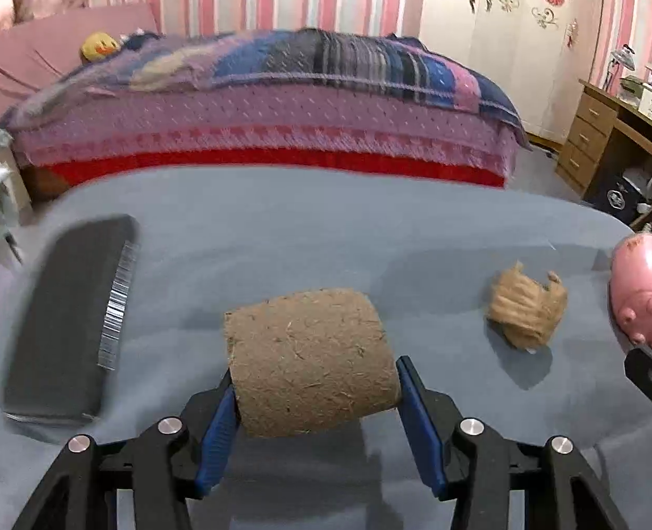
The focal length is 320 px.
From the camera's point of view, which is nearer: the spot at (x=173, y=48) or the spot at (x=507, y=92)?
It looks like the spot at (x=173, y=48) is nearer.
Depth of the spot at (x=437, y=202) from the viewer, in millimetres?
It's about 263 millimeters away.
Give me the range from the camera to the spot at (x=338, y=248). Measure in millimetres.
Close to 210 millimeters.
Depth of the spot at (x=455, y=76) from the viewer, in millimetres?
Its depth is about 859 millimeters.
